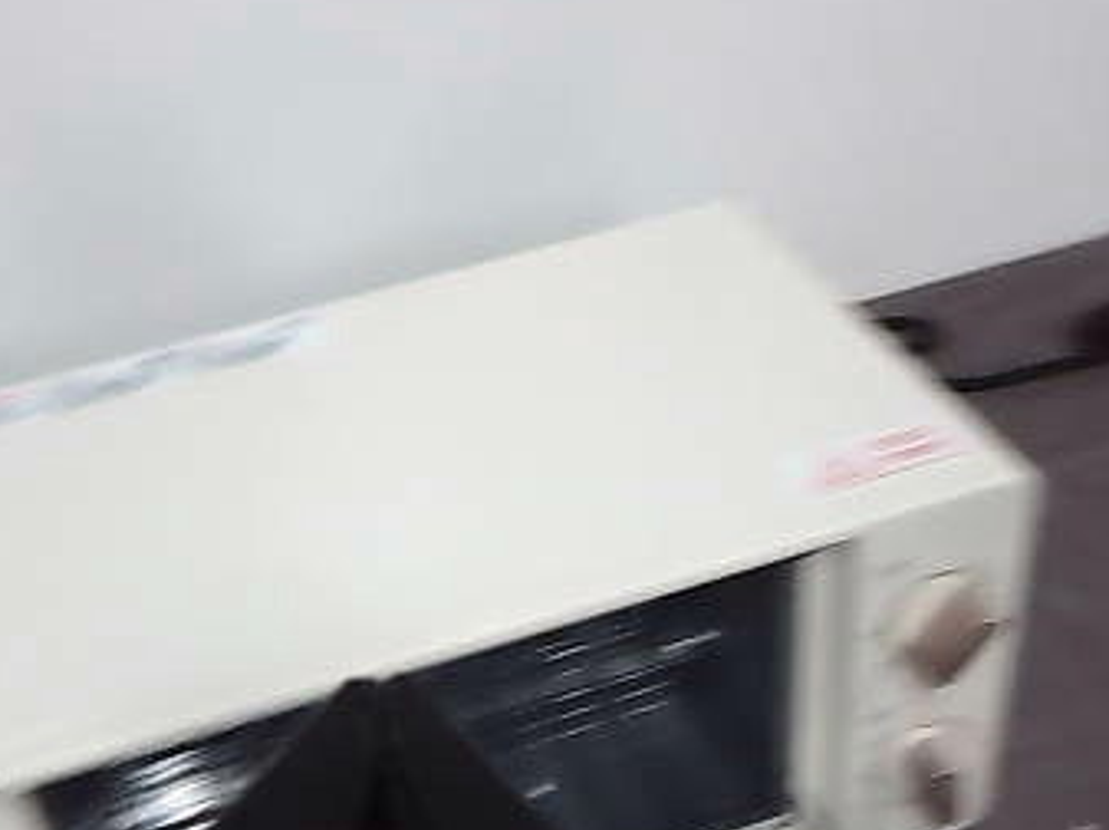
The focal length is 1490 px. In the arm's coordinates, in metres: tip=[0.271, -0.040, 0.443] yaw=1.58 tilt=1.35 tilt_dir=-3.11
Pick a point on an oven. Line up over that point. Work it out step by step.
Oven: at (452, 475)
Where the gripper would land: below the image
Error right in the image ≈ -0.001 m
Error up in the image ≈ 0.337 m
Image right, in the arm's axes = (cos(yaw), sin(yaw)) = (cos(1.58), sin(1.58)) = (-0.009, 1.000)
Image up, in the arm's axes = (-sin(yaw), cos(yaw)) = (-1.000, -0.009)
Move = error right × image right + error up × image up = -0.001 × (-0.009, 1.000) + 0.337 × (-1.000, -0.009) = (-0.337, -0.004) m
New position = tip + move = (0.271, -0.040) + (-0.337, -0.004) = (-0.066, -0.044) m
Distance to move = √((-0.337)² + (-0.004)²) = 0.337 m
Lined up already (within 0.02 m)? 0.337 ≥ 0.02, so no
